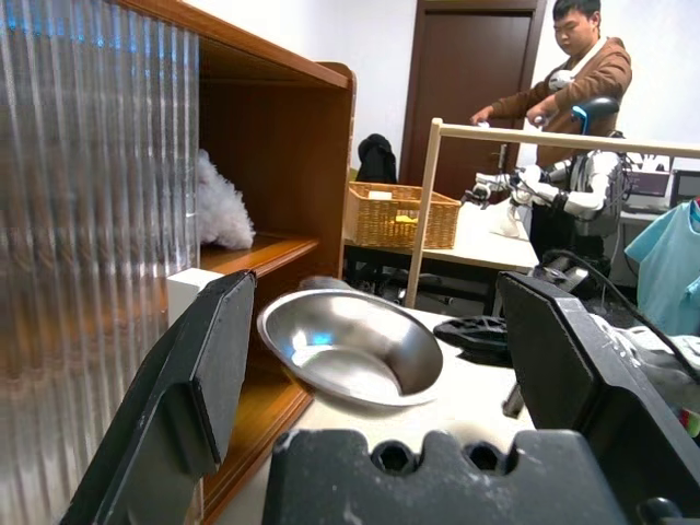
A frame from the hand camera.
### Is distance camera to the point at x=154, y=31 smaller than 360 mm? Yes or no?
Yes.

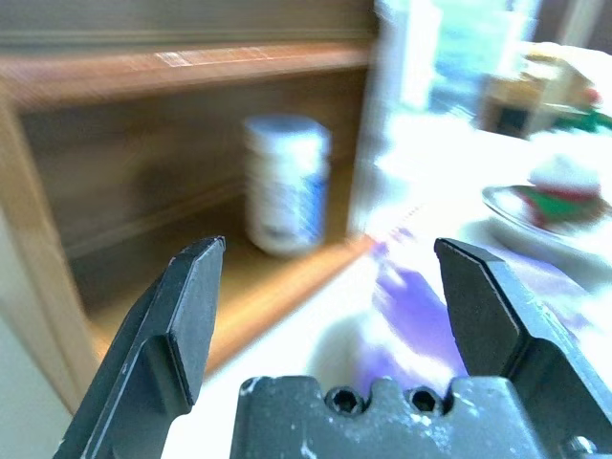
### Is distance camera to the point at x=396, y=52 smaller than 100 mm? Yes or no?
No.

